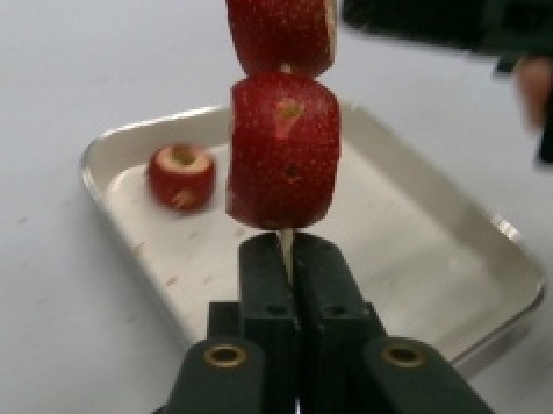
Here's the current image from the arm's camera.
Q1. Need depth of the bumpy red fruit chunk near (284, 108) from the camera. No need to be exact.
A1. about 8 centimetres

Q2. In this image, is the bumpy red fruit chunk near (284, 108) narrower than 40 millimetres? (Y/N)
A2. Y

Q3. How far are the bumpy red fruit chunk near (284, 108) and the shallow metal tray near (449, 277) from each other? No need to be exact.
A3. about 16 centimetres

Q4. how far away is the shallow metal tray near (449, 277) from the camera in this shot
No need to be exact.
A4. about 21 centimetres

